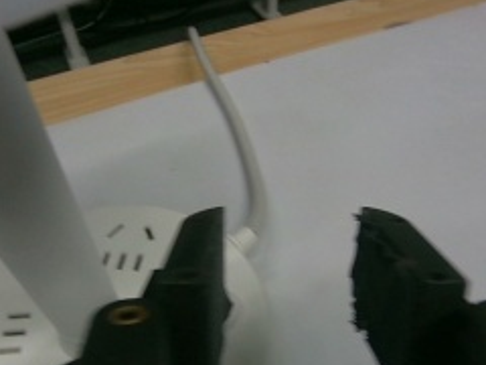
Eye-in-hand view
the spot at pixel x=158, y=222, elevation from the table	3.1 cm
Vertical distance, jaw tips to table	7.3 cm
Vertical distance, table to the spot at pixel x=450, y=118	0.0 cm
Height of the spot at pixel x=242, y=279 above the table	2.9 cm
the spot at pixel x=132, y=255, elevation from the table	3.1 cm
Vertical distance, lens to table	16.4 cm
